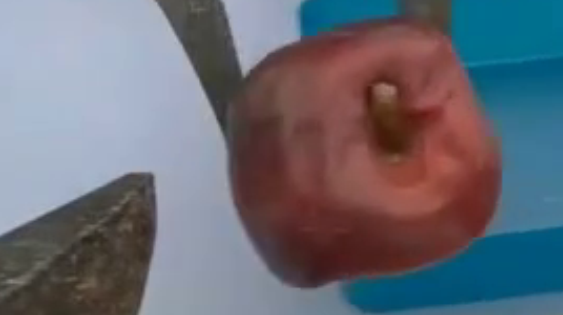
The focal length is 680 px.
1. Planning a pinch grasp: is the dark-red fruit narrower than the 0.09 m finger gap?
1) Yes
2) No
1
